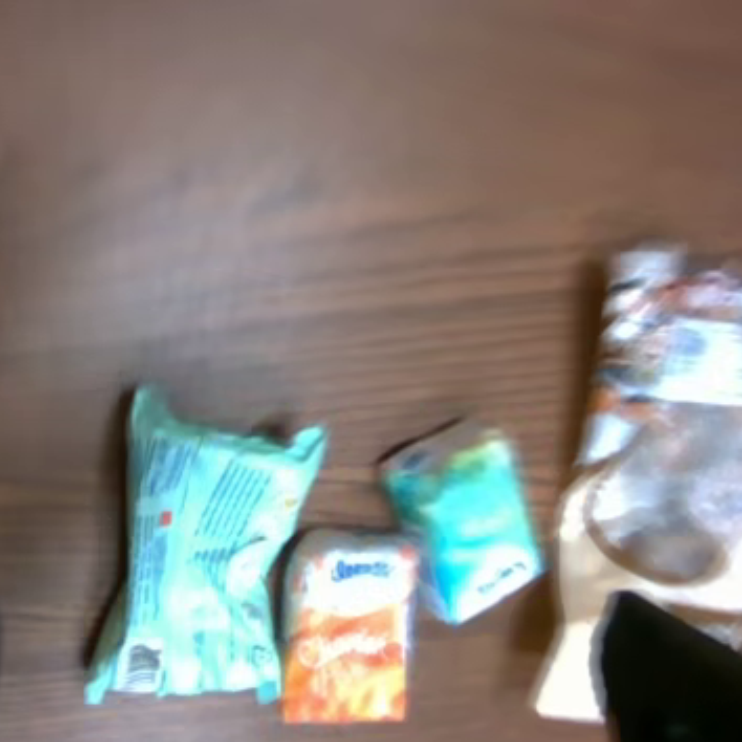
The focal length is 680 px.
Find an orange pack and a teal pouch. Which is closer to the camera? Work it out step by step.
Orange pack: at (353, 569), depth ≈ 27.2 cm
Teal pouch: at (216, 483), depth ≈ 24.7 cm
Compare the depths: 24.7 < 27.2
Answer: teal pouch
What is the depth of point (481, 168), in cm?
30.6
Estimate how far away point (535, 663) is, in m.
0.343
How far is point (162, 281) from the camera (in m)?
0.267
